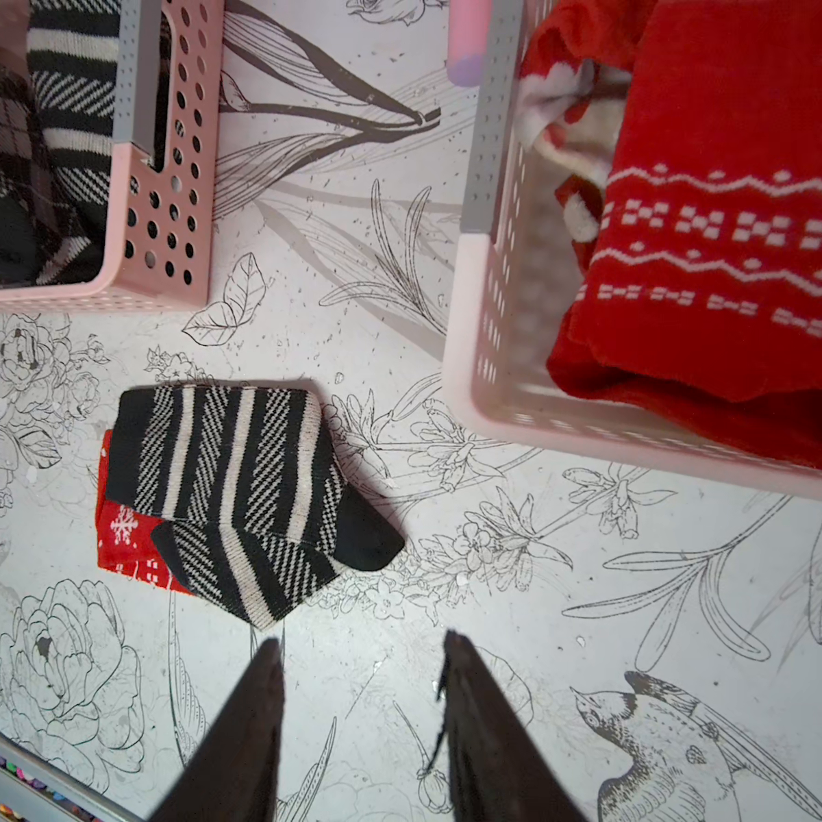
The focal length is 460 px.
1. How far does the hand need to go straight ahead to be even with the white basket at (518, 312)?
16.2 centimetres.
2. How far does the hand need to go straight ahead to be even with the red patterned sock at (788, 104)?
9.4 centimetres.
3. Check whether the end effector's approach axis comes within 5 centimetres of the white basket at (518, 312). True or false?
False.
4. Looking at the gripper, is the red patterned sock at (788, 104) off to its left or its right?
Right.
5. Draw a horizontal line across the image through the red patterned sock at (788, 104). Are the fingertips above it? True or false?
False.
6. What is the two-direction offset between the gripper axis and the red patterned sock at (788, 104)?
12.2 centimetres to the right; 10.0 centimetres up.
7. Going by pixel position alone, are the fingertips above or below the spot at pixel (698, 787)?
Above.
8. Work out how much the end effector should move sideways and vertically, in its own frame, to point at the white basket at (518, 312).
7.6 centimetres to the right; 2.3 centimetres up.
